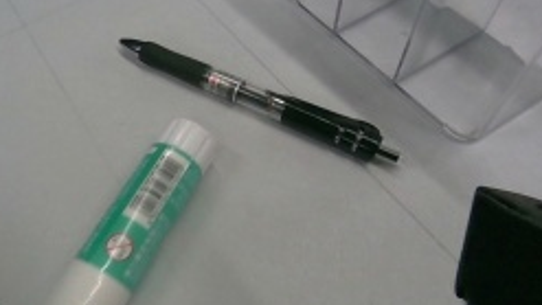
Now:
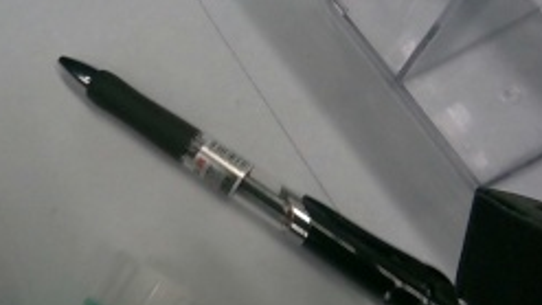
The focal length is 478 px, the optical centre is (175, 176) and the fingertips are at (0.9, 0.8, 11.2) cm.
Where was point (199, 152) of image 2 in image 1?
[211, 76]
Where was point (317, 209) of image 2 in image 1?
[288, 98]
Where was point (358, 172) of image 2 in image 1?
[314, 83]
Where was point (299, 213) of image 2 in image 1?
[277, 100]
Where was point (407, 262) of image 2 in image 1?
[345, 119]
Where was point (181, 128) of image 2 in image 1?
[198, 64]
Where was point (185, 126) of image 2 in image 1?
[201, 63]
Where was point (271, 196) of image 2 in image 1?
[258, 95]
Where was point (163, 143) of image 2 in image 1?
[188, 78]
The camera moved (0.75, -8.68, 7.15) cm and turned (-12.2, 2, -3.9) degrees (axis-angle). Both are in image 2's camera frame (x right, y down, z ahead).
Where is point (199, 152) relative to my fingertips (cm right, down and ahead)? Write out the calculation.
In image 1: (211, 76)
Lens distortion: small
Corrected for the turn = (211, 76) rotated by (12.2, -2, 3.9) degrees = (207, -34)
Shift in y = -34 - 152 = -186 px
Pixels from centre = -34 - 176 = -210 px
Depth = (focal length · move down - pixels from centre · move ahead) / shift = (478 · (-8.68) - (-210) · 7.15) / (-186) = (-4149.04 - (-1501.5)) / (-186) = -2647.54 / (-186) = 14.2 cm
Right of the camera = (x - centre x) · depth / focal length = (199 - 175) · 14.2 / 478 = 0.7 cm
Down from the camera = (y - centre y) · depth / focal length = (152 - 176) · 14.2 / 478 = -0.7 cm
Offset = (right, down, depth) - fingertips = (0.7, -0.7, 14.2) - (0.9, 0.8, 11.2) = (-0.2, -1.5, 3.0) cm
Between the fingers? no
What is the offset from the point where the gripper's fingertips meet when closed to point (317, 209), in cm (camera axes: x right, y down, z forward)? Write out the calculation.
In image 1: (288, 98)
Lens distortion: small
Corrected for the turn = (288, 98) rotated by (12.2, -2, 3.9) degrees = (285, -3)
Shift in y = -3 - 209 = -212 px
Pixels from centre = -3 - 176 = -179 px
Depth = (focal length · move down - pixels from centre · move ahead) / shift = (478 · (-8.68) - (-179) · 7.15) / (-212) = (-4149.04 - (-1279.85)) / (-212) = -2869.19 / (-212) = 13.5 cm
Right of the camera = (x - centre x) · depth / focal length = (317 - 175) · 13.5 / 478 = 4.0 cm
Down from the camera = (y - centre y) · depth / focal length = (209 - 176) · 13.5 / 478 = 0.9 cm
Offset = (right, down, depth) - fingertips = (4.0, 0.9, 13.5) - (0.9, 0.8, 11.2) = (3.1, 0.1, 2.3) cm
Between the fingers? no
